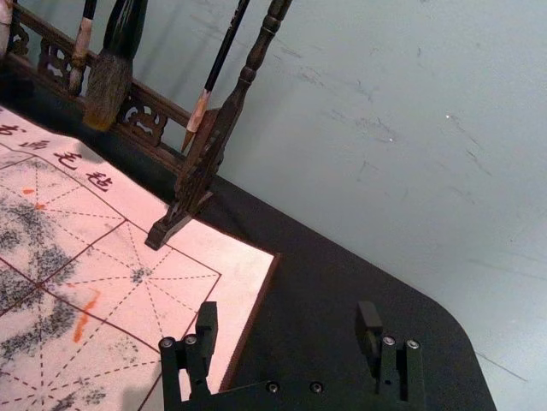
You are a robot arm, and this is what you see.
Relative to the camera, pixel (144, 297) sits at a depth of 253 millimeters.
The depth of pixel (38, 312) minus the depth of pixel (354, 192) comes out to -211 millimeters.
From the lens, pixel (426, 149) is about 385 millimeters away.
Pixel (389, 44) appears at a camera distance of 351 millimeters.
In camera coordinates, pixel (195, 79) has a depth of 410 millimeters.
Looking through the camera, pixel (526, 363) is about 471 millimeters away.
